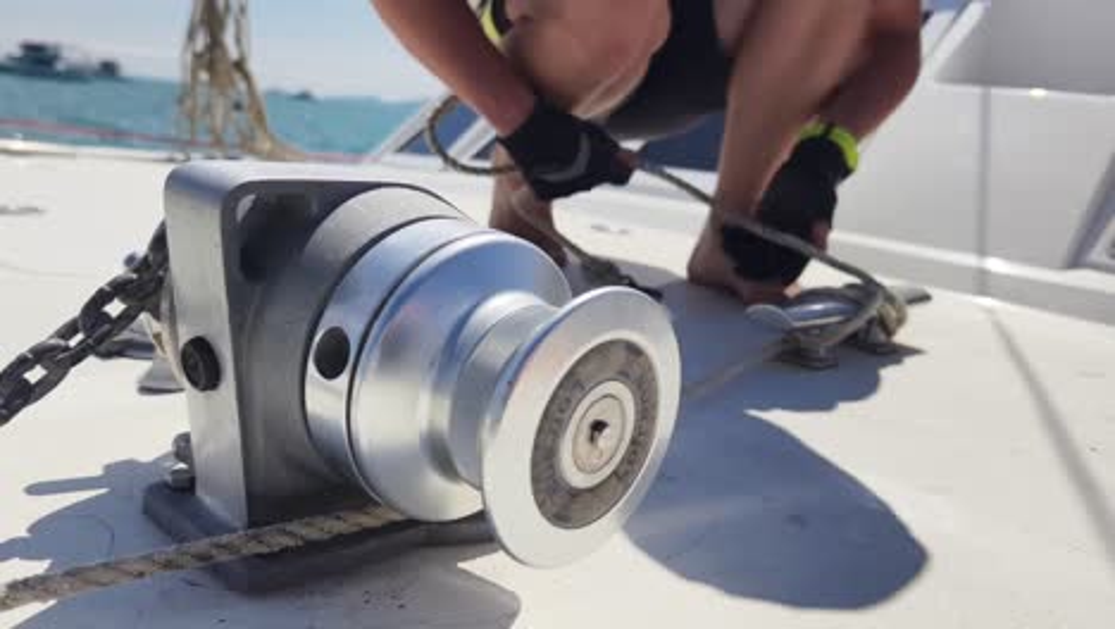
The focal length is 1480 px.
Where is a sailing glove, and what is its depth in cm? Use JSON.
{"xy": [794, 206], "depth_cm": 150.3}
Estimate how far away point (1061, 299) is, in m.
1.671
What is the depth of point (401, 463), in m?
0.931
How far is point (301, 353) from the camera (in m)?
0.945
